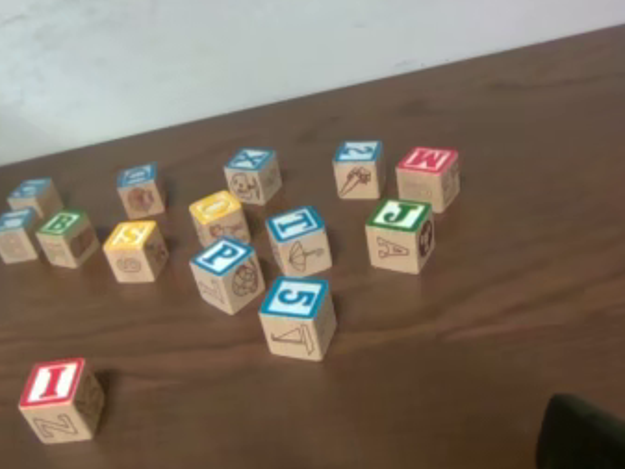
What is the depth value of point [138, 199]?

45.5 cm.

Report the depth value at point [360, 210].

42.2 cm.

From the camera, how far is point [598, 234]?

36.4 cm.

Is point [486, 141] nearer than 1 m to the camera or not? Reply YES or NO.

YES.

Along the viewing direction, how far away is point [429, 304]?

33.7 cm.

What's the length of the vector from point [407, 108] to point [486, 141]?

9.6 cm.

